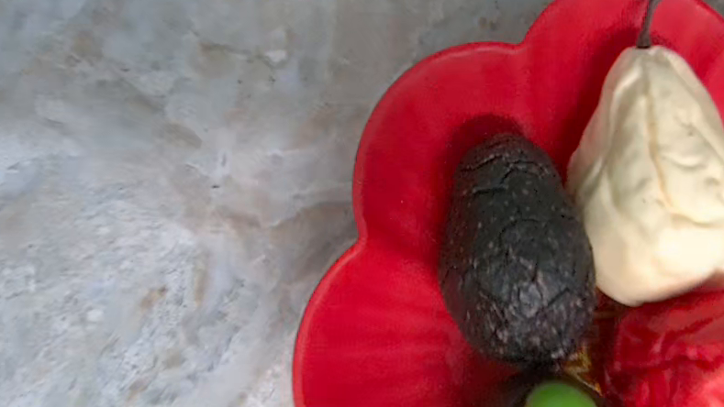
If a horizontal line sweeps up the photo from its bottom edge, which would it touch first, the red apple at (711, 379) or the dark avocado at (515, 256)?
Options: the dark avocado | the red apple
the red apple
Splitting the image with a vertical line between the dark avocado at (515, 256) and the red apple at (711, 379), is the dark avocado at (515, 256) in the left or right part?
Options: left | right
left
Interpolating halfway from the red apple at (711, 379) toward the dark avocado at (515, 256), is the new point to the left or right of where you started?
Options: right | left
left
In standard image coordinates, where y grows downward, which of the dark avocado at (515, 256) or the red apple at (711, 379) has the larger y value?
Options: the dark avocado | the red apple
the red apple
